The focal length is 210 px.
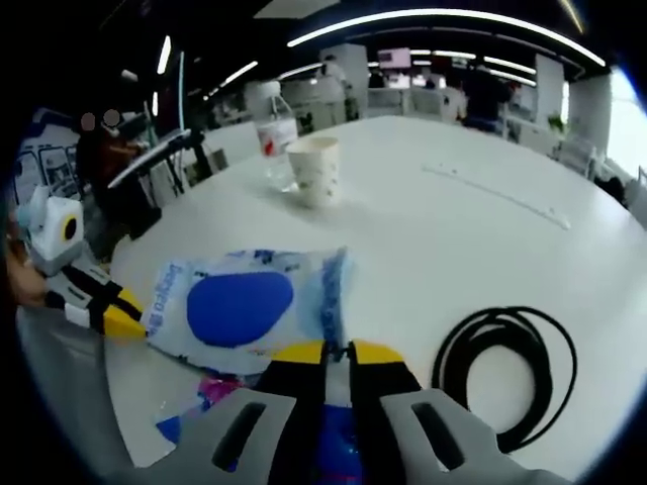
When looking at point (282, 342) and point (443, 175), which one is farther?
point (443, 175)

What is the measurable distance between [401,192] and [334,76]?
3.370m

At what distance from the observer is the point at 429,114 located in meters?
1.920

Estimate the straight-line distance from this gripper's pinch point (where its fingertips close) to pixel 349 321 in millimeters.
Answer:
25

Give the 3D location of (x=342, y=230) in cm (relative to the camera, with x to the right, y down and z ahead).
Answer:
(1.0, -1.7, 23.5)

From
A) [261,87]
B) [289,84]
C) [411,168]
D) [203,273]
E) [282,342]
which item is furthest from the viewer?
[289,84]

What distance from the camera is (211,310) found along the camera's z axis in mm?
156

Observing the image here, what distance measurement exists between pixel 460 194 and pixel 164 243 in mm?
474

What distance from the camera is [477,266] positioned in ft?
0.563

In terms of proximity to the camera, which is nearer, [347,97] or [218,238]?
[218,238]

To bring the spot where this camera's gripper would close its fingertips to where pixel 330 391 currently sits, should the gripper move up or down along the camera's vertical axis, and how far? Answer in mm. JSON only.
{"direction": "down", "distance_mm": 37}

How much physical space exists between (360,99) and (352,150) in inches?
114.99

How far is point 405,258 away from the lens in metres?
0.193

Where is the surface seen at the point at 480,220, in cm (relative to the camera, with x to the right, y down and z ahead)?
(18.3, -3.2, 22.0)

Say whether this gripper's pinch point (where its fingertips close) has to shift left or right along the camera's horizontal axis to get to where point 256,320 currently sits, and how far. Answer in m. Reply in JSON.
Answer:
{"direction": "left", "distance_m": 0.069}

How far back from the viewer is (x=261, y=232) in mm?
253

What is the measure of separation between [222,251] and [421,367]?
0.238 metres

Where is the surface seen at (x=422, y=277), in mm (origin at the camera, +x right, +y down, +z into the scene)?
(77, 27, 174)

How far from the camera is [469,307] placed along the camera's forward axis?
0.143 m

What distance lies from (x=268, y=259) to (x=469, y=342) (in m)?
0.189

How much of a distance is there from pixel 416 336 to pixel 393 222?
0.136 meters

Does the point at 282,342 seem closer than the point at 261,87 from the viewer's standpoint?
Yes

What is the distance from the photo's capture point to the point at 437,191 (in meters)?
0.280

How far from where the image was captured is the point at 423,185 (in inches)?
11.75

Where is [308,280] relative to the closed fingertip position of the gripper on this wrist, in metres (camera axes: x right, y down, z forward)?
(-0.031, -0.027, 0.046)

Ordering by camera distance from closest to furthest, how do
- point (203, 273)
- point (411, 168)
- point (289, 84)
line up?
1. point (203, 273)
2. point (411, 168)
3. point (289, 84)

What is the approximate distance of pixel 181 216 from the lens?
33.7 centimetres
